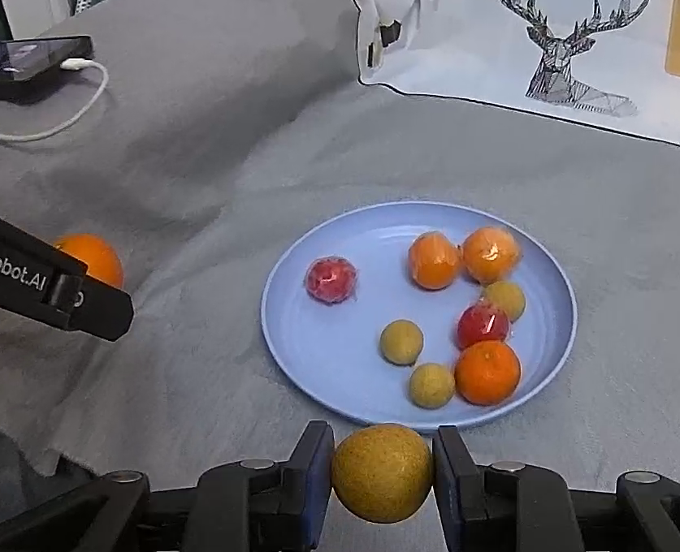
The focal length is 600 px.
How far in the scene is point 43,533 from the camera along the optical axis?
0.075 meters

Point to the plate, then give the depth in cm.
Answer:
(302,354), 37.6 cm

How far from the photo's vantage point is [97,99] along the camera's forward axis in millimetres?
361

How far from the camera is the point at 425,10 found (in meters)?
0.681

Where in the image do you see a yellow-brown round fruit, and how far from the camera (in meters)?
(383, 472), 0.124 meters

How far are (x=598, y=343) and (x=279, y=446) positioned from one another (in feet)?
0.689

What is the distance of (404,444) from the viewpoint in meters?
0.130

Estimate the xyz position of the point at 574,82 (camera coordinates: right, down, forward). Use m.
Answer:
(0.259, -0.220, 0.620)

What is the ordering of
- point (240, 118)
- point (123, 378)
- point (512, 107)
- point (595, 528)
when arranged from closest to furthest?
point (595, 528), point (123, 378), point (240, 118), point (512, 107)

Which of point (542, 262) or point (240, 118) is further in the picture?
point (240, 118)

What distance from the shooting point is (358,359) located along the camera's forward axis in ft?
1.223

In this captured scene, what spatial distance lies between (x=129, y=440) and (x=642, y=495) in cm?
31.4

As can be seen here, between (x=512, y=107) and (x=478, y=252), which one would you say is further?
(x=512, y=107)

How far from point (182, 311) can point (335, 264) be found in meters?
0.113

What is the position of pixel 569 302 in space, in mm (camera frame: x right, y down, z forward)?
(145, 16, 366)

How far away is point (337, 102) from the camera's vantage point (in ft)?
2.012

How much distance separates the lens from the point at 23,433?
0.303 metres

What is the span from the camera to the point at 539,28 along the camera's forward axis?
641 millimetres

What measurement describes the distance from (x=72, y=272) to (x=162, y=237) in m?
0.293
